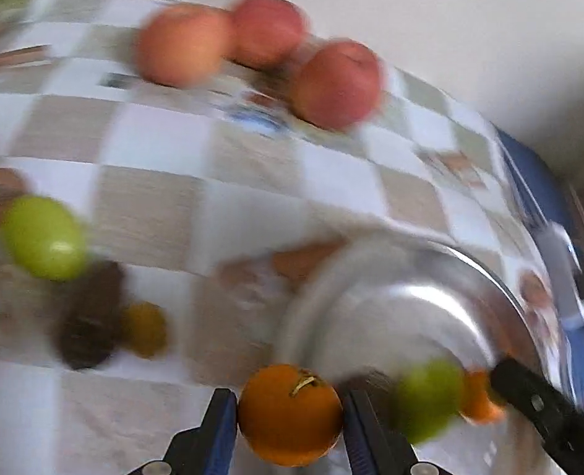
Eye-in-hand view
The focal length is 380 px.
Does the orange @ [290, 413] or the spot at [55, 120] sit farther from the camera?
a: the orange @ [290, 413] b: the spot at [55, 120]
b
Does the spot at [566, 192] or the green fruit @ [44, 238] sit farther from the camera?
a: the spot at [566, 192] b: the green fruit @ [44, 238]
a
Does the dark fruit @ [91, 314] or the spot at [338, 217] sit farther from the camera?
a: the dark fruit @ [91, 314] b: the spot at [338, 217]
b
